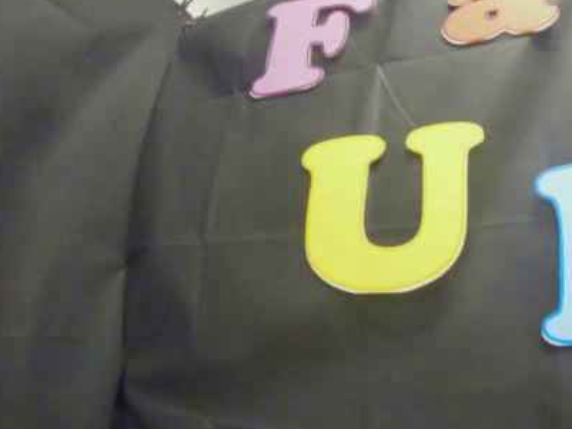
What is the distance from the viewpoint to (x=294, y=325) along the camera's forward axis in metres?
0.825

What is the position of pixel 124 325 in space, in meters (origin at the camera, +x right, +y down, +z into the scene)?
(-0.435, 0.291, 1.103)

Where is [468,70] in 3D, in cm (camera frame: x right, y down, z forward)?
(34.8, -35.1, 85.4)

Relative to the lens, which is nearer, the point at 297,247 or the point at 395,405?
the point at 395,405

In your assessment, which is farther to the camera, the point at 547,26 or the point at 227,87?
the point at 227,87

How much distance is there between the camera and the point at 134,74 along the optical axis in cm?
134.0

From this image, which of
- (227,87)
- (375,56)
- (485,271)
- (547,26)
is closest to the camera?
(485,271)

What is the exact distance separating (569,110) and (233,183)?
72.8 cm

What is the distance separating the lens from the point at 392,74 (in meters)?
0.959

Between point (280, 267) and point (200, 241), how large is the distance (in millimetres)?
245

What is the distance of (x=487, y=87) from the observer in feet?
2.661

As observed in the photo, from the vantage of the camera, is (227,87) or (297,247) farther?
(227,87)

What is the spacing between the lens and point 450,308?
675 mm

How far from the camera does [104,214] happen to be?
115.0 centimetres

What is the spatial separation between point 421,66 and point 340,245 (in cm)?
48.1

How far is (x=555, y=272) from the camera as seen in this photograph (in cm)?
59.6

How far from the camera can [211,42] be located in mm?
1396

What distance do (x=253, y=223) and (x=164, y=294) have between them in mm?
296

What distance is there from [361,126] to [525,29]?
0.432 m

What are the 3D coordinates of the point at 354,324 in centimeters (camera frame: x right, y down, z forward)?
(11.3, 21.3, 75.9)

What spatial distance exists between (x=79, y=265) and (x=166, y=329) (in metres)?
0.290

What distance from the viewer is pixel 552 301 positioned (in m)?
0.583

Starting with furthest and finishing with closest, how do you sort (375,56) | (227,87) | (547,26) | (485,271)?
(227,87) → (375,56) → (547,26) → (485,271)
